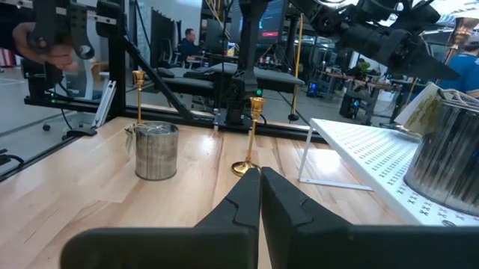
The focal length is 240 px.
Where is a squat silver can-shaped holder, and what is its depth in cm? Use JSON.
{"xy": [155, 133], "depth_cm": 42.5}
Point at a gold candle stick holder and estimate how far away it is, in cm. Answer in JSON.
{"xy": [240, 167], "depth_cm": 52.7}
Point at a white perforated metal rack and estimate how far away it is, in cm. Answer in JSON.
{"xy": [376, 149], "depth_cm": 35.9}
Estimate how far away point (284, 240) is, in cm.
6.9
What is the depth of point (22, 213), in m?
0.325
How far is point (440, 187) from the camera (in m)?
0.223
